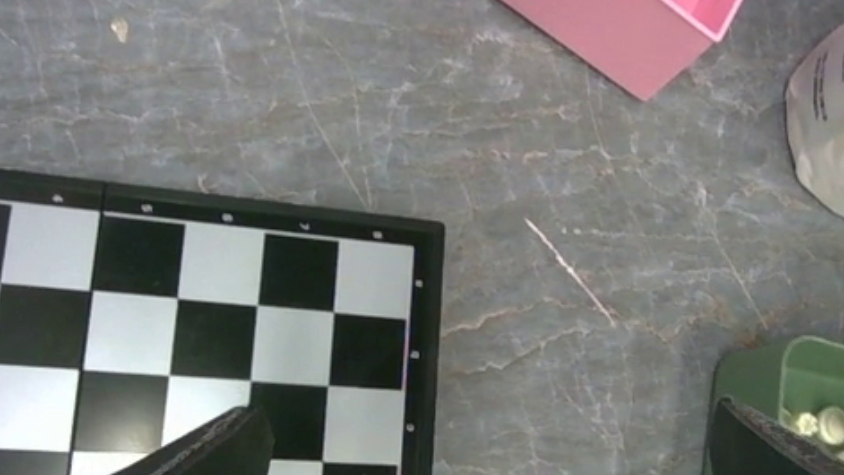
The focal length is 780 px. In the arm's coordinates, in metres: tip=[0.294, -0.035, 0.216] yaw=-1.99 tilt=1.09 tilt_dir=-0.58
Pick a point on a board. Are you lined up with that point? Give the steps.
Board: pixel (138, 339)
Where the gripper would land if it went straight down: (365, 445)
Offset right in the image ≈ -0.092 m
Offset up in the image ≈ 0.041 m
Image right, in the arm's axes = (cos(yaw), sin(yaw)) = (cos(-1.99), sin(-1.99)) = (-0.407, -0.913)
Image up, in the arm's axes = (-sin(yaw), cos(yaw)) = (0.913, -0.407)
Move = offset right × image right + offset up × image up = -0.092 × (-0.407, -0.913) + 0.041 × (0.913, -0.407) = (0.075, 0.067) m
Goal = tip + move = (0.294, -0.035) + (0.075, 0.067) = (0.369, 0.032) m
Length of the move = √(0.075² + 0.067²) = 0.101 m
Lined up (within 0.02 m)? 0.101 ≥ 0.02, so no
